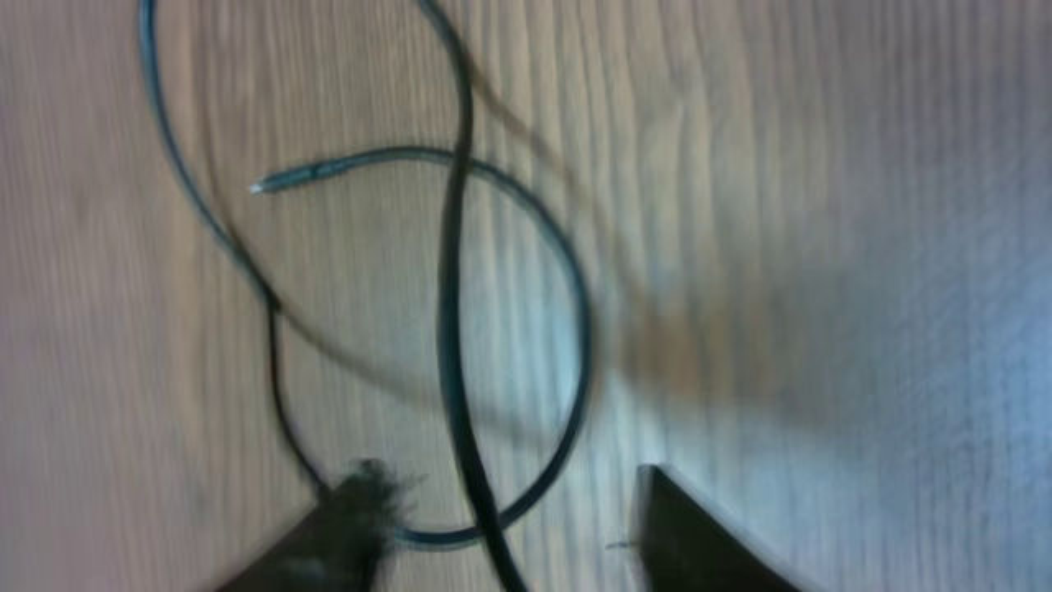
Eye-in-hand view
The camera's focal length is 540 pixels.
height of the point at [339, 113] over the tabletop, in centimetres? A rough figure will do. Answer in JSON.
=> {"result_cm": 0}
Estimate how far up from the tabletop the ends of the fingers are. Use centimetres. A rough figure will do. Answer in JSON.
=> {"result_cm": 8}
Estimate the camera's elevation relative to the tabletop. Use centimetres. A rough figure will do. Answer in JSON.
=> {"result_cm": 16}
